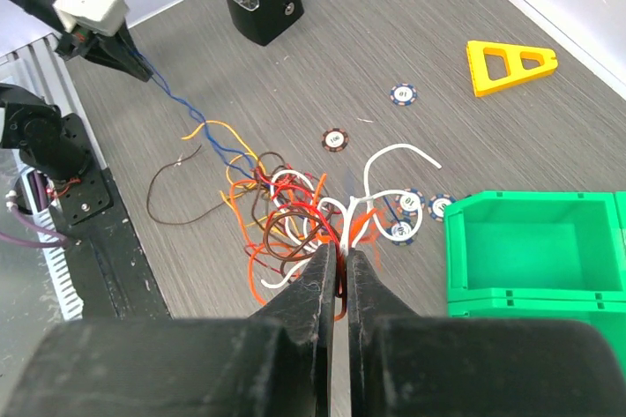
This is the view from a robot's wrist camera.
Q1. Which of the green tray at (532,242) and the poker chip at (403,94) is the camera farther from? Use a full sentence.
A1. Ranking the green tray at (532,242) and the poker chip at (403,94) by depth, the farther comes out as the poker chip.

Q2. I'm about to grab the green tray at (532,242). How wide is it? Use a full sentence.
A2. Side to side, the width of the green tray at (532,242) is about 0.118 meters.

